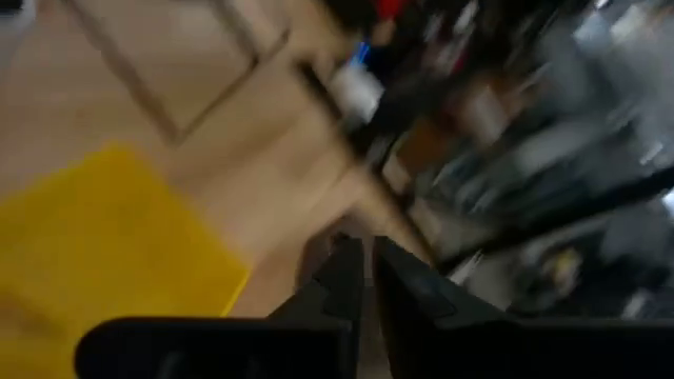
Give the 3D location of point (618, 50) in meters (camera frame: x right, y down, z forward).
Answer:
(2.594, -1.324, 3.133)

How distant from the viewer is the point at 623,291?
2480 millimetres

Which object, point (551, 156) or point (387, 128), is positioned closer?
point (387, 128)

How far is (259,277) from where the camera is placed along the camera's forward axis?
0.394 metres

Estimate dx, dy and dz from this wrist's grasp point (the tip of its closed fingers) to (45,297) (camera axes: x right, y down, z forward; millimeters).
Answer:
(-212, 53, 122)

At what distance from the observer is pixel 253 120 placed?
1.734ft

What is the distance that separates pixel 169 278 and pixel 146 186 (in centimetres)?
8.2

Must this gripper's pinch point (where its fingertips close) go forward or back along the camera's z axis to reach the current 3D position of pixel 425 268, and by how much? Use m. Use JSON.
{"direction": "back", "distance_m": 0.030}

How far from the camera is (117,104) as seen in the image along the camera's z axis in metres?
0.344

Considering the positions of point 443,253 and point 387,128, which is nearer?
point 387,128

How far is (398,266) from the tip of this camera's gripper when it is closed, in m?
0.029

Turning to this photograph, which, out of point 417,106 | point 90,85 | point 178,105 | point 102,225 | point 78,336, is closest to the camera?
point 78,336

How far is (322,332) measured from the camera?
0.112 ft

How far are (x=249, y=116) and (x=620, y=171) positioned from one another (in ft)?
13.279

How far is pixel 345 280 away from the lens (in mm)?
73

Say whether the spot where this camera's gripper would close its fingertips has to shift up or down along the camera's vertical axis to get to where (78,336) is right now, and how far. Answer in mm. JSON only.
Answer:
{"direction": "down", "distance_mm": 82}

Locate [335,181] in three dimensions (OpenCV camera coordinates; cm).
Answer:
(-0.8, -2.1, 65.6)

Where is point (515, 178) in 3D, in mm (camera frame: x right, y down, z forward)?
(1823, -145, 3514)

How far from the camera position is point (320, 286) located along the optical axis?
6.9 centimetres

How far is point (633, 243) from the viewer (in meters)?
2.631

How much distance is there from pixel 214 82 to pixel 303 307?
19.73 inches

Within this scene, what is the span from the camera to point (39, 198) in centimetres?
25.1

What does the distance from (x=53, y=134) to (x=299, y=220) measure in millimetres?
302

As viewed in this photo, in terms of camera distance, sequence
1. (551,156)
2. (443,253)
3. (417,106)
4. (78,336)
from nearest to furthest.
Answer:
(78,336) < (417,106) < (443,253) < (551,156)

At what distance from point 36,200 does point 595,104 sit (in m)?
4.158

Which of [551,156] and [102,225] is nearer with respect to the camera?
[102,225]

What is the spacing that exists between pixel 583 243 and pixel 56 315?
11.107ft
